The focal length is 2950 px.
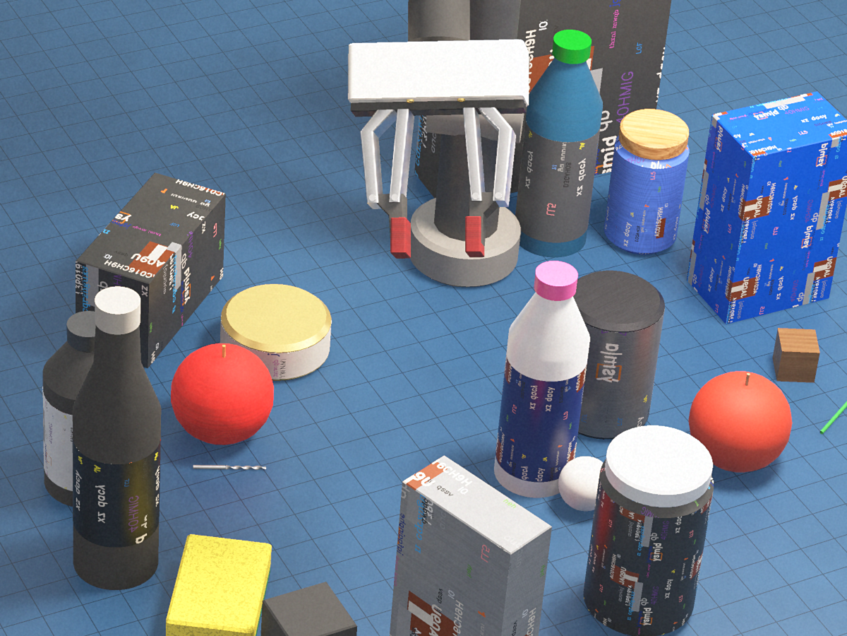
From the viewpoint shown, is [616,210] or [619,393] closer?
[619,393]

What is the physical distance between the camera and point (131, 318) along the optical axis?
1.94 m

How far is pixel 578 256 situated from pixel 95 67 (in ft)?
1.58

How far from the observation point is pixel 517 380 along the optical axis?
6.941ft

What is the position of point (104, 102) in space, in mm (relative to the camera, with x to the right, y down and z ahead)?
(-276, -186, 2549)

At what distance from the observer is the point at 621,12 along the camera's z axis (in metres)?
2.42

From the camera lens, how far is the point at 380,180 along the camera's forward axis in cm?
196.8

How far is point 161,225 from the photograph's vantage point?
227.1 cm

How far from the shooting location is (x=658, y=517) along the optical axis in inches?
78.18

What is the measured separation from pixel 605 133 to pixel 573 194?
128 mm

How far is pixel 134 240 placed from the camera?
225.2cm

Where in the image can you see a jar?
(649, 531)

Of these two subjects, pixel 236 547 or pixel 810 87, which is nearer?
pixel 236 547

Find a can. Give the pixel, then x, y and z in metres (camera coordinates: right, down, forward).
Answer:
(618, 350), at (0.144, 0.024, 2.174)

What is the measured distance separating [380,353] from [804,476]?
1.122 ft

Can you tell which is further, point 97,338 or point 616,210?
point 616,210

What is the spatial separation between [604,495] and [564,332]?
14.2 cm

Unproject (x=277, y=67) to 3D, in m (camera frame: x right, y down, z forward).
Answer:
(-0.130, -0.222, 2.613)

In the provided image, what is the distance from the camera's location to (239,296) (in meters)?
2.28
